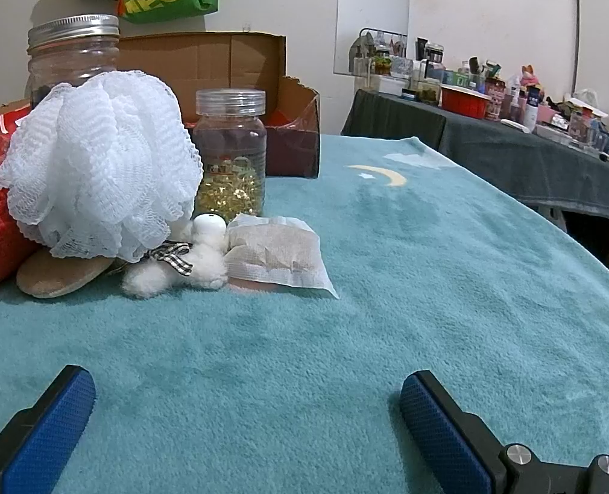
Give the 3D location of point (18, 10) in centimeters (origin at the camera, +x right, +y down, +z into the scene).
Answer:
(-106.2, -97.9, 91.7)

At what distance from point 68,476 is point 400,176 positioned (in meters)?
0.352

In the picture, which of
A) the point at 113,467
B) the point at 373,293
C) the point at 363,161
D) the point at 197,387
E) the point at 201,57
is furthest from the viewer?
the point at 201,57

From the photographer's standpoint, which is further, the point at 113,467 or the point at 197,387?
the point at 197,387

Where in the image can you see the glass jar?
[230, 152]

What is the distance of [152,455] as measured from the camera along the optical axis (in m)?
0.081

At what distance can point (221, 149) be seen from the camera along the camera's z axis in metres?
0.197

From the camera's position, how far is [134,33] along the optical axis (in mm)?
1093

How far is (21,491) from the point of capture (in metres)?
0.048

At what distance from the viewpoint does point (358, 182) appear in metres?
0.320

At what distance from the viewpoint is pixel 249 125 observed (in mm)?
198

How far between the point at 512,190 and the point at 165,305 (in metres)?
0.970

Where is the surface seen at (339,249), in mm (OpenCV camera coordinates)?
(19, 1, 200)

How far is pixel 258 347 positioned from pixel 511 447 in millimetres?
88

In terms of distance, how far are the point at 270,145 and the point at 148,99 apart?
0.164m

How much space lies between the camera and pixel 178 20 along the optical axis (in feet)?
3.639

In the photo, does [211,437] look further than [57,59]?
No

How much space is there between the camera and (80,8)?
3.260 feet
